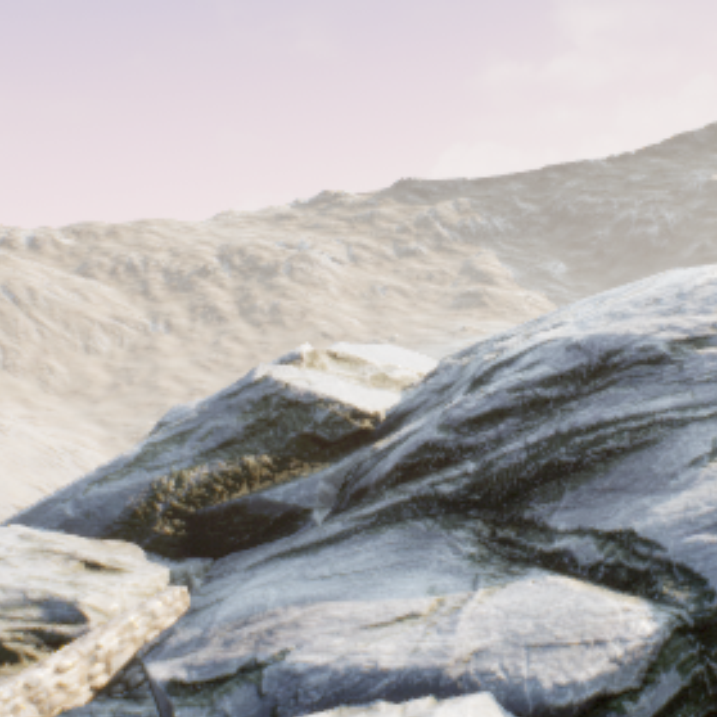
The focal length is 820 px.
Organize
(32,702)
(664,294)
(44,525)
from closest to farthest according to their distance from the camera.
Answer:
(32,702) < (664,294) < (44,525)

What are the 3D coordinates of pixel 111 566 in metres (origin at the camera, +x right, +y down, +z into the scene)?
(-4.67, 4.00, 18.04)

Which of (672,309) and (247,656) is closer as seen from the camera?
(247,656)

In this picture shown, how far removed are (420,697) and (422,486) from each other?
20.2 feet

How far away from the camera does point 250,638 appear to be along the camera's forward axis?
13557mm

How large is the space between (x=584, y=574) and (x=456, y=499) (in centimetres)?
397

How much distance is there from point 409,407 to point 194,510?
5540 mm

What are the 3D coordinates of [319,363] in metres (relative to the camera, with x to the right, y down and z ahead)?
(-0.91, 0.05, 24.47)

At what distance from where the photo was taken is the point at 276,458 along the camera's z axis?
2109 cm

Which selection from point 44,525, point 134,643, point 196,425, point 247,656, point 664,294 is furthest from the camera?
point 196,425

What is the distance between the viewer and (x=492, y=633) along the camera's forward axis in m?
11.0

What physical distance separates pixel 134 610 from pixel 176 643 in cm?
144

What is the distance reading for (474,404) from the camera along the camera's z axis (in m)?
17.1

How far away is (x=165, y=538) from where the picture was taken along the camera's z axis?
20015 millimetres

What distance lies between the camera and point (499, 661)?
10.3 metres

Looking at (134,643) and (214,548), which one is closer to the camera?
(134,643)

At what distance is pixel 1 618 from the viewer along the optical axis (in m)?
16.0

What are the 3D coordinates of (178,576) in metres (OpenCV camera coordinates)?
(-3.49, 4.39, 18.57)

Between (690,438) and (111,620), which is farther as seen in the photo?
(111,620)

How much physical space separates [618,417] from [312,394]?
9132 millimetres

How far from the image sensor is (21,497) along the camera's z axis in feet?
246

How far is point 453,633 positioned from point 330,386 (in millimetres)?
11222

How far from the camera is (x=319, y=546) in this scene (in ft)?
56.7
